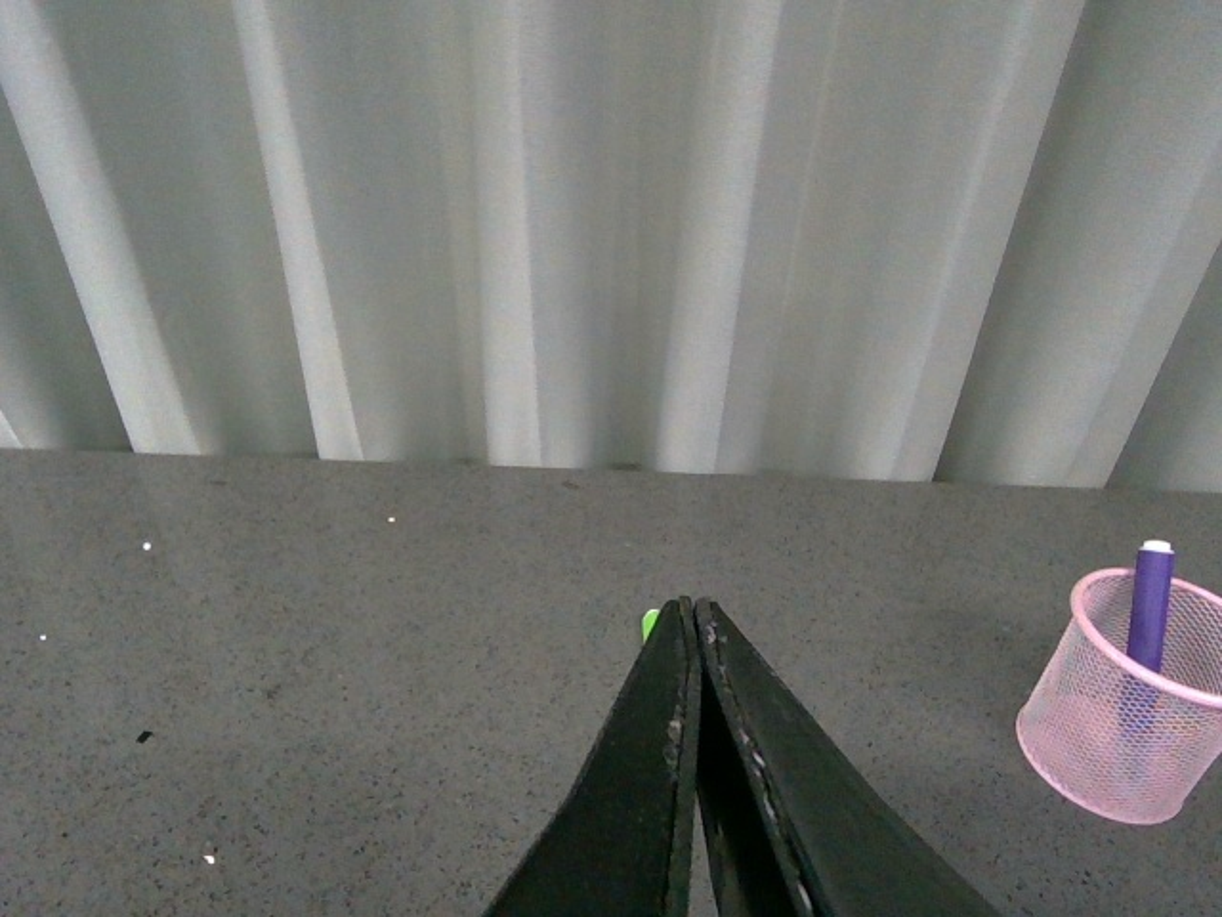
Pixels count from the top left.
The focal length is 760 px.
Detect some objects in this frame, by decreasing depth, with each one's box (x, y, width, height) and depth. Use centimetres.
1. white curtain: [0, 0, 1222, 491]; 56.7 cm
2. purple marker: [1127, 541, 47, 131]; 37.8 cm
3. pink mesh cup: [1016, 569, 206, 254]; 35.8 cm

